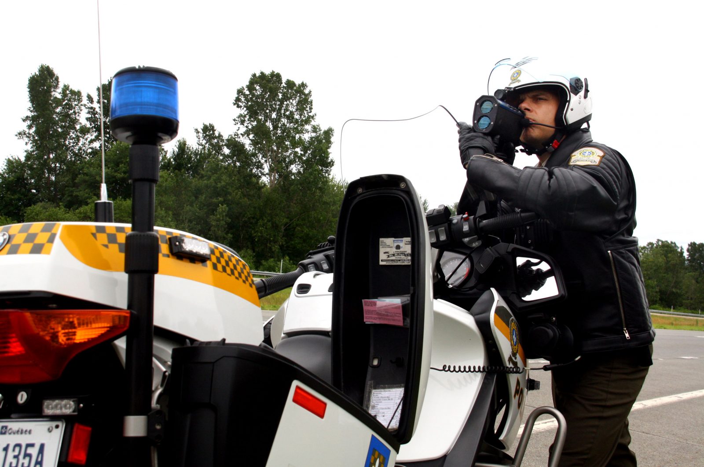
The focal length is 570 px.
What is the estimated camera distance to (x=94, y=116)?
26.9 metres

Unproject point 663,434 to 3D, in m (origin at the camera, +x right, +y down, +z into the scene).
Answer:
(2.71, 1.75, 5.00)

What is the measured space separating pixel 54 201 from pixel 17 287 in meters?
35.5

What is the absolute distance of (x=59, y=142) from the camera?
28484mm

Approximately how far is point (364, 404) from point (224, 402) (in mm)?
794

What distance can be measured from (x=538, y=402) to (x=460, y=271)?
3.68 metres

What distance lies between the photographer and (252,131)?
4675 cm

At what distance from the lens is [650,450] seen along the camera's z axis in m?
4.49

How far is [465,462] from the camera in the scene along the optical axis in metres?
2.08

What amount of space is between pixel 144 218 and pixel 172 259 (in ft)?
0.76

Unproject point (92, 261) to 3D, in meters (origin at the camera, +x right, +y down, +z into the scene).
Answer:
(-0.56, 0.06, 1.25)

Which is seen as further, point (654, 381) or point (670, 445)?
point (654, 381)

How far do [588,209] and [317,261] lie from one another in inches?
43.8

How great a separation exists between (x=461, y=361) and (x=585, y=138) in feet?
3.99

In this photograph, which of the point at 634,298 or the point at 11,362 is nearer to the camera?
the point at 11,362

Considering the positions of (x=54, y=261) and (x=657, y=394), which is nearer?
(x=54, y=261)

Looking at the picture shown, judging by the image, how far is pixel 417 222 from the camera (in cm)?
174

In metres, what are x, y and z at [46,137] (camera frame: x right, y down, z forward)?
(-16.60, -5.23, 31.23)

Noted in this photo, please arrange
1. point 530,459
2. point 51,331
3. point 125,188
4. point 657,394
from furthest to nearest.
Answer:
point 657,394, point 530,459, point 125,188, point 51,331

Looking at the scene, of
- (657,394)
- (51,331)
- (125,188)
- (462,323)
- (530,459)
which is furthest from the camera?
(657,394)

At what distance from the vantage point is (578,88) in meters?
2.68

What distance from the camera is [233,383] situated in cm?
120

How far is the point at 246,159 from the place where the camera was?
47.3 meters
